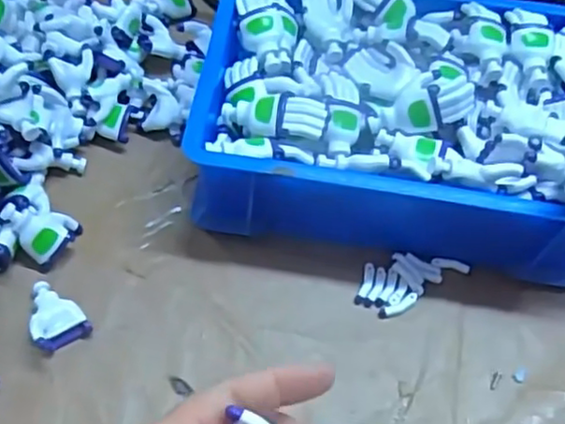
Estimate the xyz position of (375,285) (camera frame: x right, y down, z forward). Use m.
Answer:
(0.055, 0.044, 0.392)

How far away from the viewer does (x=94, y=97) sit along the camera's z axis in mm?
431

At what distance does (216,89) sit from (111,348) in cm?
16.2

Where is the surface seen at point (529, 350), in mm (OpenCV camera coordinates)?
(142, 80, 383)

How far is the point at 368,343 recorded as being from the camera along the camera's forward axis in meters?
0.374

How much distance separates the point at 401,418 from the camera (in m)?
0.351

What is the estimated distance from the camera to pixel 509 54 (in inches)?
16.65

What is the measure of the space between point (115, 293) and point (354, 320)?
0.140m

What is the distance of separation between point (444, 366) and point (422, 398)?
0.024 meters

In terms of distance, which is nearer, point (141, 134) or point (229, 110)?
point (229, 110)

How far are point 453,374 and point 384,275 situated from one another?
2.68 inches

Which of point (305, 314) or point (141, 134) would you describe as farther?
point (141, 134)

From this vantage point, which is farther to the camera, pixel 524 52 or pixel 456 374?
pixel 524 52

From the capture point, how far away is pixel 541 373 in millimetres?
375

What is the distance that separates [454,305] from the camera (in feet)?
1.292

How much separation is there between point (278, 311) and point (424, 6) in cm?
23.1

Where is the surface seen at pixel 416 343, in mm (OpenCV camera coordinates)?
(76, 75, 377)

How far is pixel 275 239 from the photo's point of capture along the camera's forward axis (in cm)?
41.0

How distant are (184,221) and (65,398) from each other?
0.129m

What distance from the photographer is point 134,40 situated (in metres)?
0.485

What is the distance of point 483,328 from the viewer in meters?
0.388
